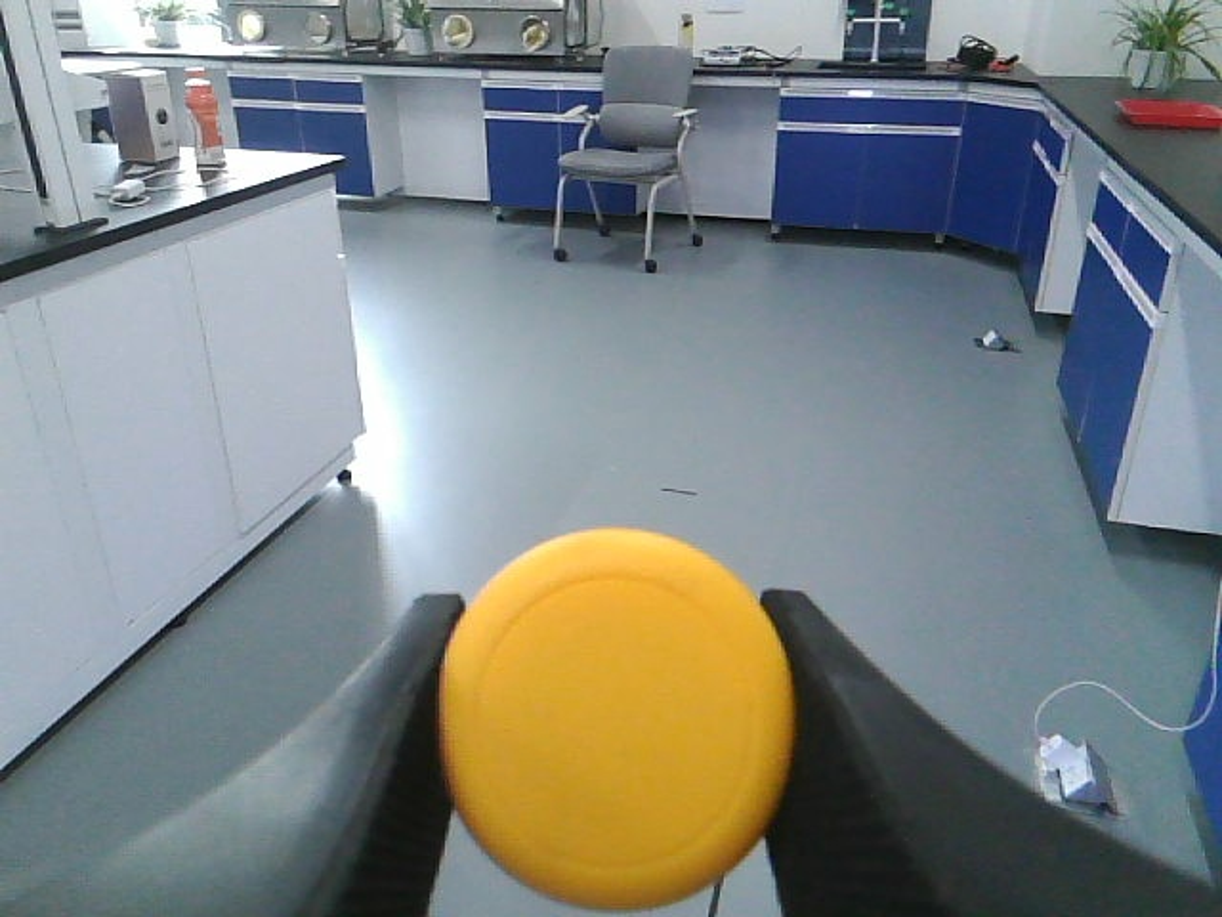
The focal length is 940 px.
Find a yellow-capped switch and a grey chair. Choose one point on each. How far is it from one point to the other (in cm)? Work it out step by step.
Yellow-capped switch: at (615, 717), depth ≈ 9.6 cm
Grey chair: at (634, 134), depth ≈ 442.9 cm
Difference in the image plane ≈ 140.8 cm
Depth difference = 442.9 - 9.6 = 433.3 cm
Total distance = √(difference in the image plane² + depth difference²) = √(140.8² + 433.3²) = 455.6 cm
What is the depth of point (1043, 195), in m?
3.492
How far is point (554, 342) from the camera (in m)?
3.349
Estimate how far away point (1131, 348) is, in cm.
202.7
